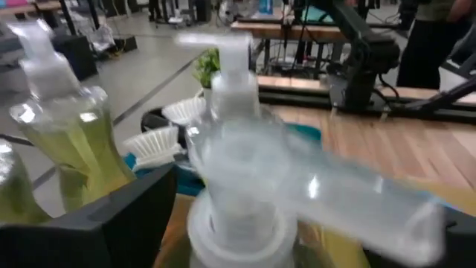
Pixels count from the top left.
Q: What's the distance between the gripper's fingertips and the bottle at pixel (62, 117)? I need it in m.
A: 0.153 m.
